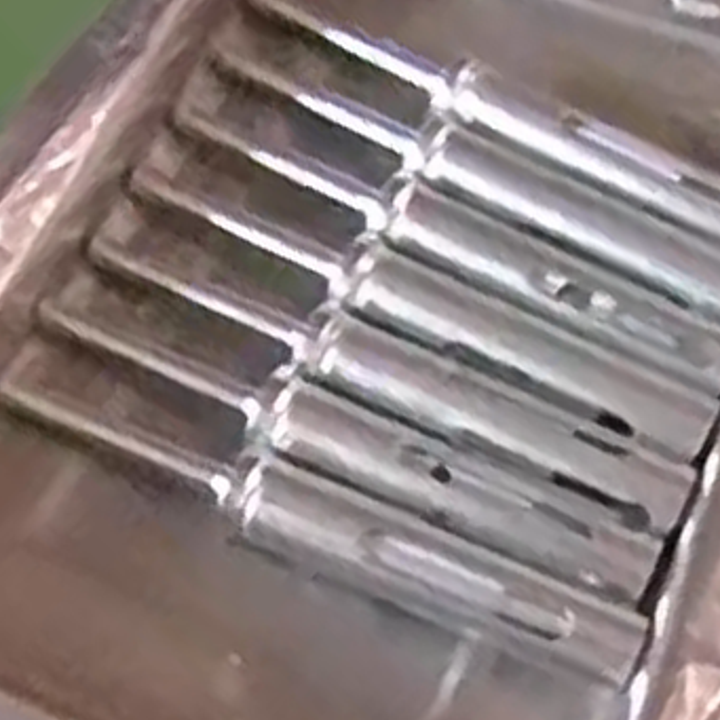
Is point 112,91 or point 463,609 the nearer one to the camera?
point 463,609

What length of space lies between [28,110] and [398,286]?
92 millimetres

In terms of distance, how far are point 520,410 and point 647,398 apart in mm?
27

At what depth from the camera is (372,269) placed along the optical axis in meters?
0.332

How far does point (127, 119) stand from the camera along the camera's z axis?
34.9 cm

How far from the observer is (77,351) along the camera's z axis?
0.330 meters

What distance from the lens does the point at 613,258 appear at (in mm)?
342

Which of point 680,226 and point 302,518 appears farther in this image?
point 680,226

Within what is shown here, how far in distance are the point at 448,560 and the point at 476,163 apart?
0.336 ft

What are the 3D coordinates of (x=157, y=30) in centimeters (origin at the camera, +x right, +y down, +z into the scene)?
(-4.8, -7.8, 35.1)

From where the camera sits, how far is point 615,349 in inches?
12.98

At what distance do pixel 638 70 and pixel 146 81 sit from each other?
0.412 feet

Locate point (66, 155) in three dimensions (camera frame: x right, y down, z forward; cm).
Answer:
(-6.7, -4.6, 33.4)

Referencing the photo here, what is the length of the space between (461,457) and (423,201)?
0.064 meters

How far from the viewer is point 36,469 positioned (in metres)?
0.316

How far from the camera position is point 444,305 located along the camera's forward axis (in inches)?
13.13

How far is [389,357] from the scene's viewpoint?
326mm

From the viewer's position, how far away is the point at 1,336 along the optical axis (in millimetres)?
322

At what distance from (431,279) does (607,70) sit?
88 mm

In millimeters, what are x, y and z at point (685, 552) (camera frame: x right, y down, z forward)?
(64, 38, 296)
